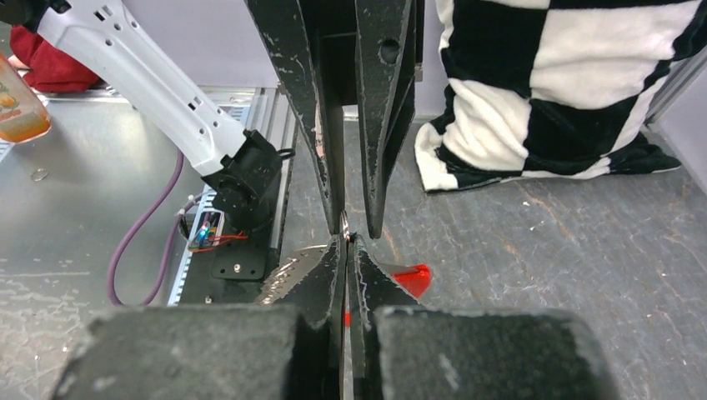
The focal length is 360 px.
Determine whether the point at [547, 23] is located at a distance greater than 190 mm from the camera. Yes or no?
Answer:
Yes.
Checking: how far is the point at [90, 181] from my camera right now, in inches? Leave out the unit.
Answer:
22.1
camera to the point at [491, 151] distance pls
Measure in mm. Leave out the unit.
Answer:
549
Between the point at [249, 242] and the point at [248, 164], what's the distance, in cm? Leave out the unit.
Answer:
13.3
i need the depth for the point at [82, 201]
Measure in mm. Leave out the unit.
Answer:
537
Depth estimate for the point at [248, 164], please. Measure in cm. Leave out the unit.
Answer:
41.4
